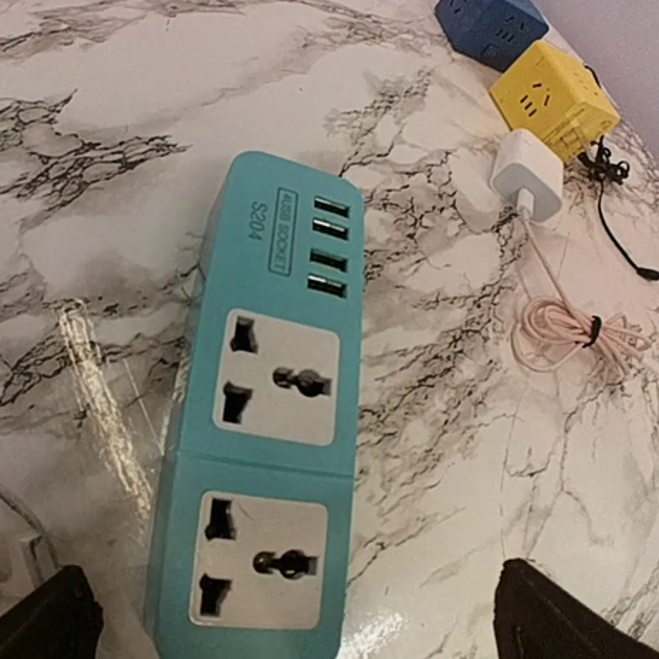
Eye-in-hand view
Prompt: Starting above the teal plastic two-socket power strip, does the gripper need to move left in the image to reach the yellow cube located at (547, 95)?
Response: No

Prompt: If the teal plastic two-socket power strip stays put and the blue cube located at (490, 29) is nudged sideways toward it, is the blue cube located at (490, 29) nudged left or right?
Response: Left

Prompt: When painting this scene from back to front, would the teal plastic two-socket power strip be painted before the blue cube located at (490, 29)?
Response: No

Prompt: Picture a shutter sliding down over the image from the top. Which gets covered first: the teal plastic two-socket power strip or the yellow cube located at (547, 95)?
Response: The yellow cube

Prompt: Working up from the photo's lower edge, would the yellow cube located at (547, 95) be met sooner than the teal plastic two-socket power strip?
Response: No

